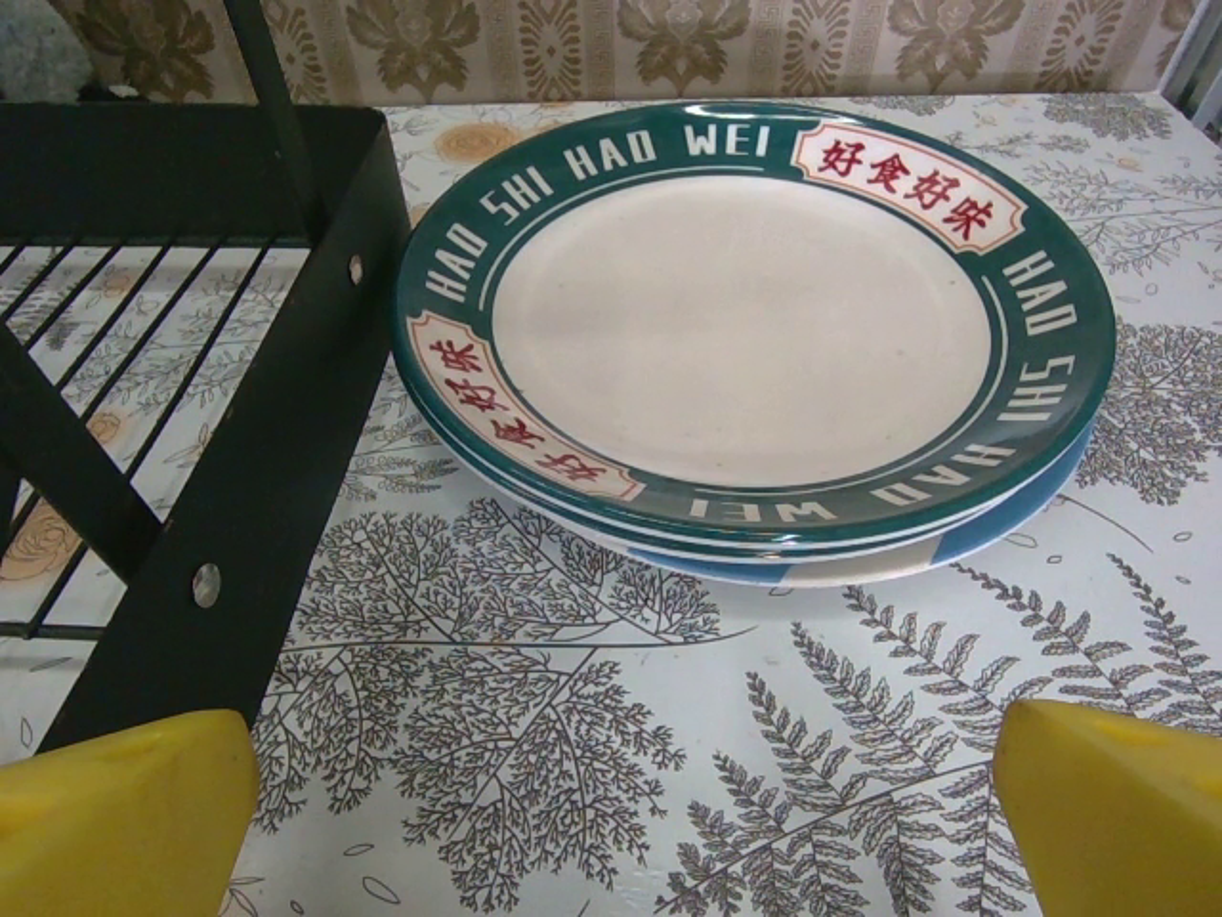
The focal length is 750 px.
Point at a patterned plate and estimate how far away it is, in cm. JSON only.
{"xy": [791, 325], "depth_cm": 22.8}
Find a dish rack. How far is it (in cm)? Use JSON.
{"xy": [69, 153], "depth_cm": 23.6}
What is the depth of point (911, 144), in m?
0.259
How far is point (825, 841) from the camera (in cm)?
15.2
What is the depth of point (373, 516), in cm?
20.8
